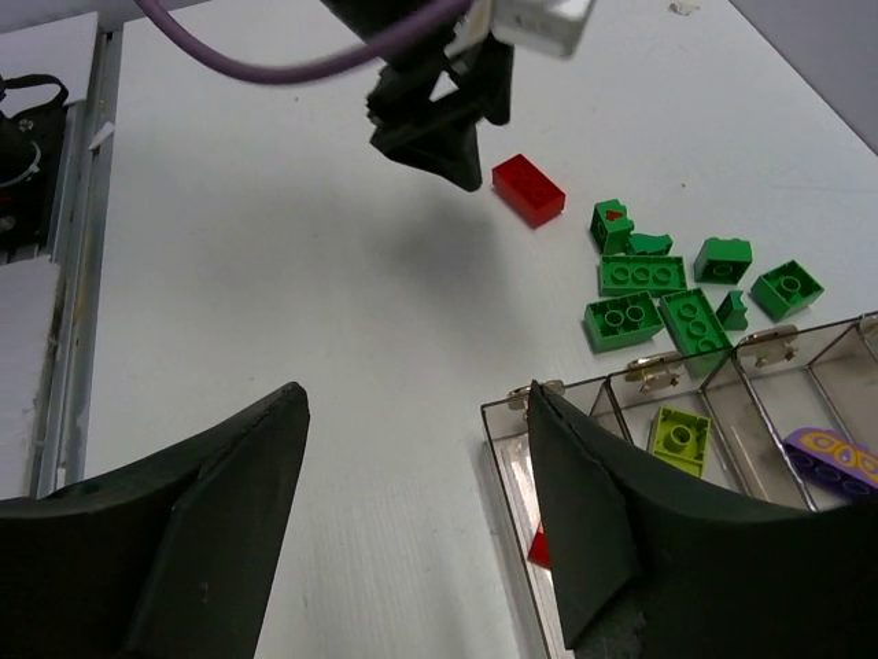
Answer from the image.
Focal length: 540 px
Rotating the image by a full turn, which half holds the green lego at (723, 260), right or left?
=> Right
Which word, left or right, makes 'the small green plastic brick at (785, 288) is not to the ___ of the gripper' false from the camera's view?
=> Right
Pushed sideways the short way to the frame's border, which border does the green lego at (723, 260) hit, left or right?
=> Right
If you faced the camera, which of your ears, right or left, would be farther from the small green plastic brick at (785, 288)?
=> Right
